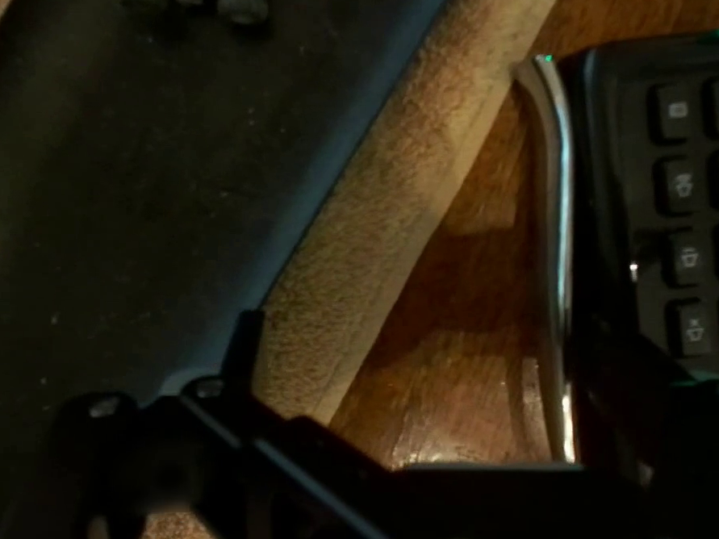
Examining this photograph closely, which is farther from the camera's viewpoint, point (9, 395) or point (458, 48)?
point (458, 48)

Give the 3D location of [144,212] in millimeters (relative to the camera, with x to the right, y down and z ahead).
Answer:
(-62, -16, 165)

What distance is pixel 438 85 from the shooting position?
6.97 inches

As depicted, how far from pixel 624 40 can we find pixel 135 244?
14.7cm

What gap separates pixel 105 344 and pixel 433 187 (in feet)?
0.35

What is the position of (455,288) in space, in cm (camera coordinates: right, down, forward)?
(2.9, 0.6, 18.3)

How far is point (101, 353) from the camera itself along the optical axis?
162 millimetres

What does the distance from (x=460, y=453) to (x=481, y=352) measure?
32mm

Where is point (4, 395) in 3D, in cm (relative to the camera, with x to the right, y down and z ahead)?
(-9.7, 3.5, 15.5)

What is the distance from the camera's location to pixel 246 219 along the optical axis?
16.7cm

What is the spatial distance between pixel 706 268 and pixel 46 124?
184 millimetres

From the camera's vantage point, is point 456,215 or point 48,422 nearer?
point 48,422

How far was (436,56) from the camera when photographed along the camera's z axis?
176 mm

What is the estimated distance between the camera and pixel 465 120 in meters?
0.18

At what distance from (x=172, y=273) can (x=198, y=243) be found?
0.037 ft

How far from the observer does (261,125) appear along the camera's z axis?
167 mm

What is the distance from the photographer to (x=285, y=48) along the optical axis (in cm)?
16.7

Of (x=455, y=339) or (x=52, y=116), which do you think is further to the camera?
(x=455, y=339)

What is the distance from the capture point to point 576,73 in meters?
0.17

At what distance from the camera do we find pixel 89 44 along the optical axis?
160 mm

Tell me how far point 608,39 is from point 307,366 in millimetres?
134
